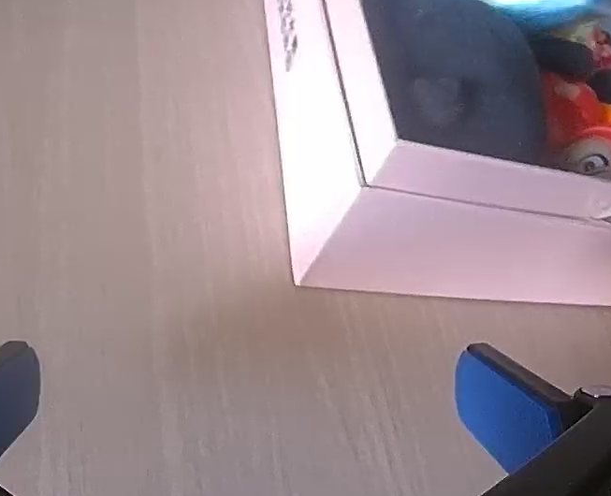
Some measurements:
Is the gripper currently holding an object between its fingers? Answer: No, there is nothing between the gripper's fingers.
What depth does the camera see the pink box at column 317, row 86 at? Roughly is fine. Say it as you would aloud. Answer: Twenty-two centimetres.
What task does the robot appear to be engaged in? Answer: The robot appears to be positioning its open gripper near a box of assorted items, possibly to pick up or place something.
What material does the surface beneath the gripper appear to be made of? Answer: Wood or wood-effect laminate
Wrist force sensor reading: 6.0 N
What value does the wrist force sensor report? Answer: 6.0 N
